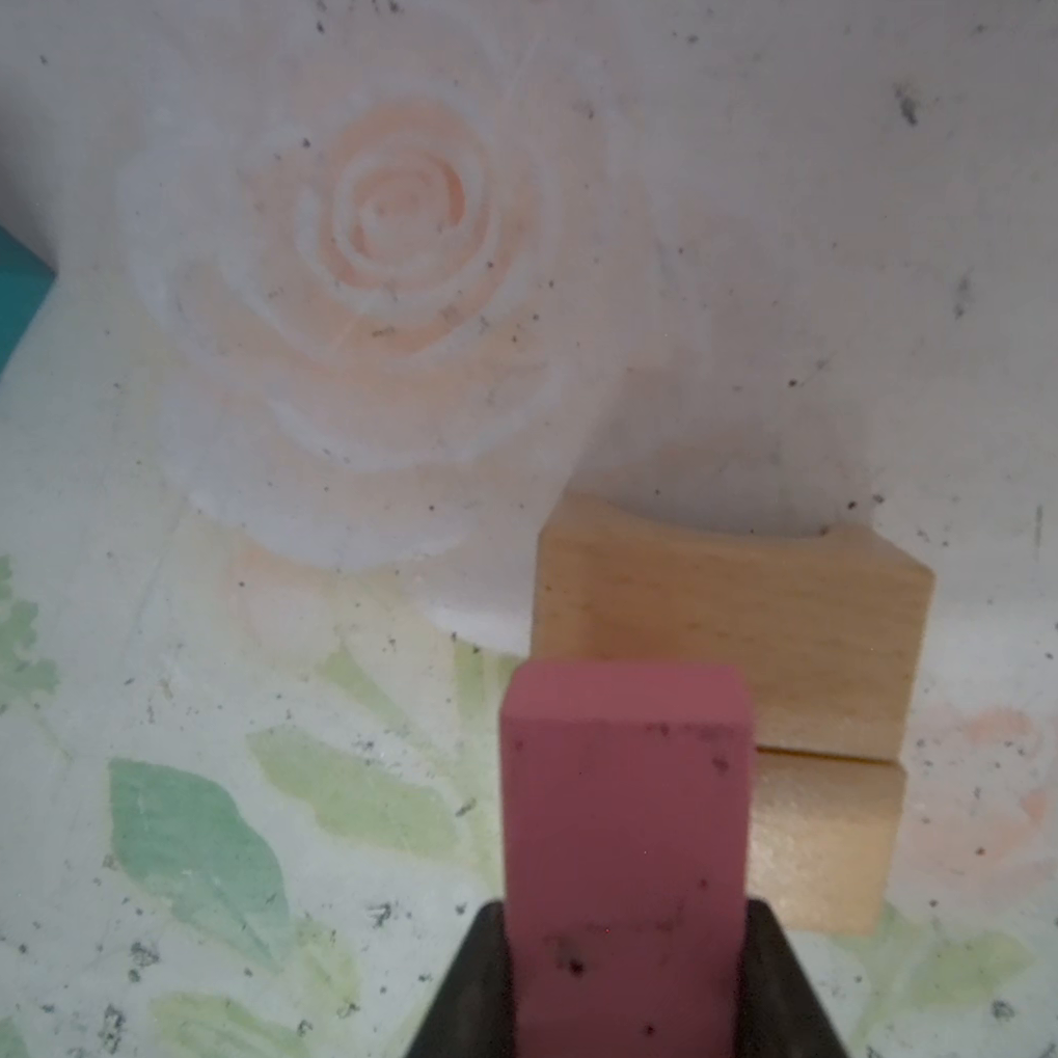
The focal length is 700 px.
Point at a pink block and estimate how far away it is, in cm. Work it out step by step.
Location: (627, 742)
Edge pixels: (506, 894), (744, 894)
Span in the image = 744 - 506 = 238 px
Physical span ≈ 2.8 cm
Depth = focal length · physical span / span in the image = 700 · 2.8 / 238 = 8.2 cm
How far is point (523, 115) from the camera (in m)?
0.117
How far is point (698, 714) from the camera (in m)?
0.078
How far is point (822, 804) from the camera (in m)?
0.110
